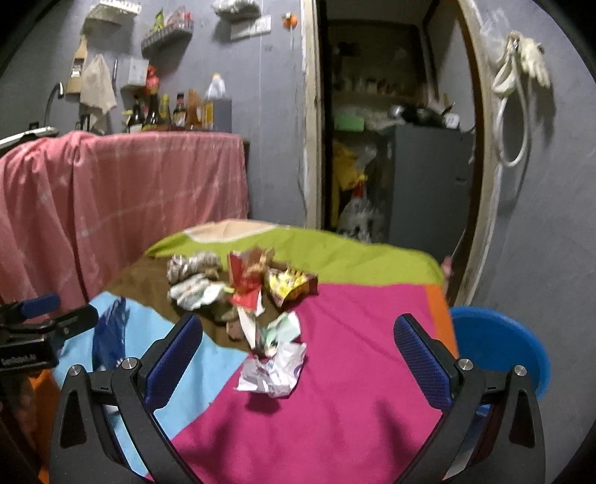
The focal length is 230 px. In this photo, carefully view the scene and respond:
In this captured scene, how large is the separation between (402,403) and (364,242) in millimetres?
1484

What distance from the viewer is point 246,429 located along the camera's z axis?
0.118 meters

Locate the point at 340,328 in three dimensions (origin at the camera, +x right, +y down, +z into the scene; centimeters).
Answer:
(4.4, 7.9, 21.3)

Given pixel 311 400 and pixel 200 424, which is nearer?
pixel 200 424

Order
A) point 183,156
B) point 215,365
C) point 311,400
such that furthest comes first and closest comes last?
point 183,156, point 215,365, point 311,400

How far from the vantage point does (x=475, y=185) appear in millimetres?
702

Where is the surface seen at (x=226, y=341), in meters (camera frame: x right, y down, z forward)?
(-0.066, 0.088, 0.197)

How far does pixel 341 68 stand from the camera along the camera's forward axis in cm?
153.5

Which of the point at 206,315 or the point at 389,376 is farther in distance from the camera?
the point at 206,315

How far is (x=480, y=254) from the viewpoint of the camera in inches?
27.91

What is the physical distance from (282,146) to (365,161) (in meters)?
1.130

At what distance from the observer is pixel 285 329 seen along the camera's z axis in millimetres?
195

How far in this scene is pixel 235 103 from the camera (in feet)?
2.350

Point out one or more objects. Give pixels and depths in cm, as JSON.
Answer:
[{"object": "crumpled white paper ball", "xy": [273, 370], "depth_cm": 14.9}]

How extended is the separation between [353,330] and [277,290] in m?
0.092

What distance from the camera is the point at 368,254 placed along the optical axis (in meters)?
0.350

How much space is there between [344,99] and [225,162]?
1588mm

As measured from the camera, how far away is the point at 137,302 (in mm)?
233
